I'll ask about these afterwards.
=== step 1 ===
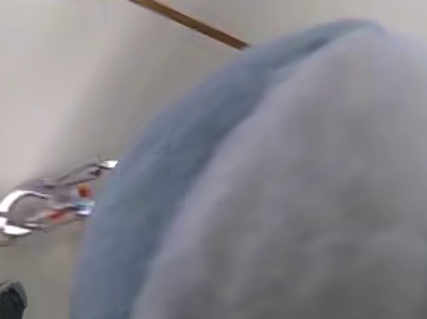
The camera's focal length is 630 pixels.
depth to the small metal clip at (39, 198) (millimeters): 144
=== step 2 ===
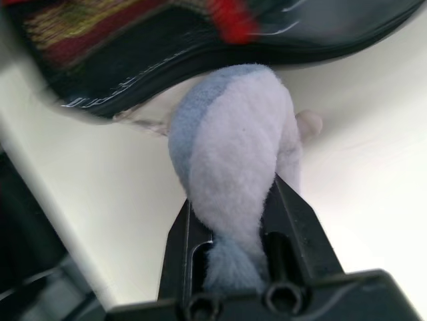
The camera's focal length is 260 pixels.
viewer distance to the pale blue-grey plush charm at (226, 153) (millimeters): 63
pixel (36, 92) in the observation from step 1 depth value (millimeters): 156
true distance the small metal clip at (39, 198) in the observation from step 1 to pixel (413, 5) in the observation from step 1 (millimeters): 115
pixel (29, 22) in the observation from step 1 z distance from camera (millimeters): 164
